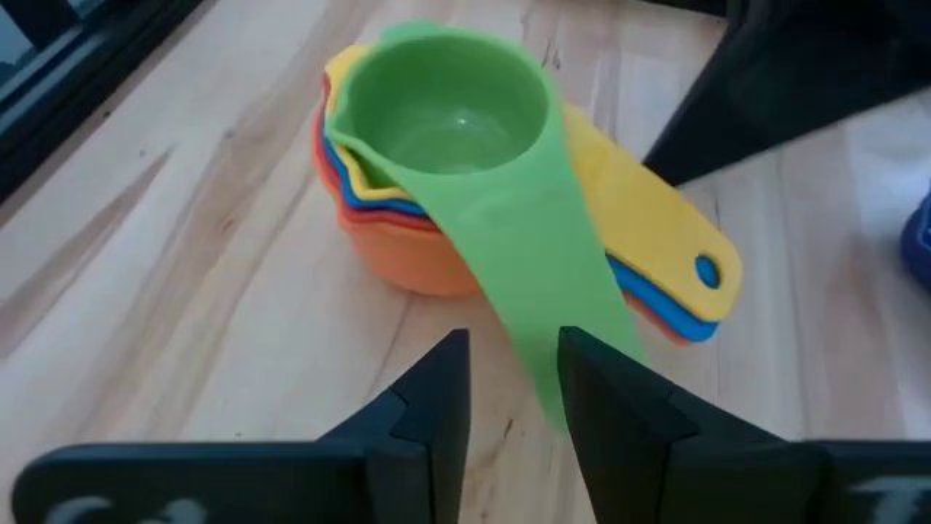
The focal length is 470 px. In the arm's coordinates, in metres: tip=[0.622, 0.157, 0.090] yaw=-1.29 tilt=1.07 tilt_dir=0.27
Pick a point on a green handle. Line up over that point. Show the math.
Green handle: at (531, 293)
Going straight down, the gripper lands at: (496, 446)
Gap right in the image ≈ 0.005 m
Gap up in the image ≈ 0.013 m
Image right, in the arm's axes = (cos(yaw), sin(yaw)) = (cos(-1.29), sin(-1.29)) = (0.277, -0.961)
Image up, in the arm's axes = (-sin(yaw), cos(yaw)) = (0.961, 0.277)
Move = gap right × image right + gap up × image up = 0.005 × (0.277, -0.961) + 0.013 × (0.961, 0.277) = (0.014, -0.001) m
Target = tip + move = (0.622, 0.157) + (0.014, -0.001) = (0.636, 0.156) m
Distance to move = √(0.014² + (-0.001)²) = 0.014 m
Lined up before the move (within 0.02 m)? 0.014 < 0.02, so yes
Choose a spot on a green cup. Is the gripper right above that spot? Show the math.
Green cup: at (453, 122)
Going straight down, the gripper lands at: (496, 446)
Gap right in the image ≈ -0.016 m
Gap up in the image ≈ 0.082 m
Image right, in the arm's axes = (cos(yaw), sin(yaw)) = (cos(-1.29), sin(-1.29)) = (0.277, -0.961)
Image up, in the arm's axes = (-sin(yaw), cos(yaw)) = (0.961, 0.277)
Move = gap right × image right + gap up × image up = -0.016 × (0.277, -0.961) + 0.082 × (0.961, 0.277) = (0.074, 0.038) m
Target = tip + move = (0.622, 0.157) + (0.074, 0.038) = (0.696, 0.195) m
Distance to move = √(0.074² + 0.038²) = 0.083 m
Lined up (within 0.02 m)? 0.083 ≥ 0.02, so no
